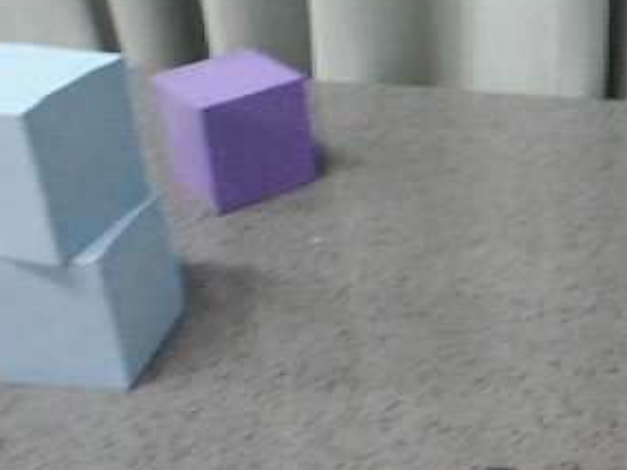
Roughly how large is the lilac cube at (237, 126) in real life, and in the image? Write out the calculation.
Real size ~ 8.0 cm
Endpoints: (221, 56), (254, 200)
Size in pixels = sqrt((254 - 221)**2 + (200 - 56)**2) = 148 px
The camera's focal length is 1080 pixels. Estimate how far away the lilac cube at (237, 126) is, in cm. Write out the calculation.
Distance from the camera = focal length * real size / size in pixels = 1080 * 8.0 / 148 = 58.4 cm
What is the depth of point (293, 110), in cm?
56.6
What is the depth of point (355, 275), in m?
0.506
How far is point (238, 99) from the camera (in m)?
0.543
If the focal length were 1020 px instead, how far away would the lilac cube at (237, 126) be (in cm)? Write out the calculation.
Distance from the camera = focal length * real size / size in pixels = 1020 * 8.0 / 148 = 55.1 cm
